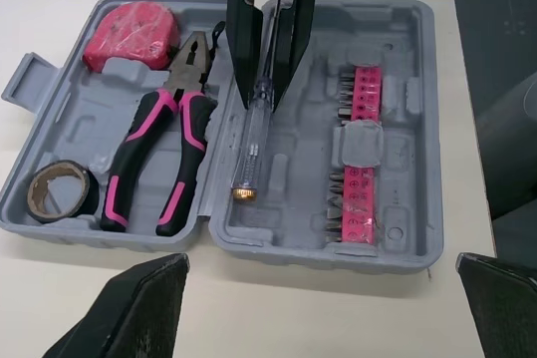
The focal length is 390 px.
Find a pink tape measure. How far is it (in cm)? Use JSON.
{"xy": [130, 37], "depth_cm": 27.0}
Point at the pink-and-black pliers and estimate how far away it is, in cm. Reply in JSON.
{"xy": [136, 148], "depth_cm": 23.2}
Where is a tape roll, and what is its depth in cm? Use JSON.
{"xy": [59, 189], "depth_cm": 23.1}
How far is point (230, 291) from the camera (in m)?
0.209
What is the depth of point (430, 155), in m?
0.212
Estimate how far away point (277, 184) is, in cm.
22.2
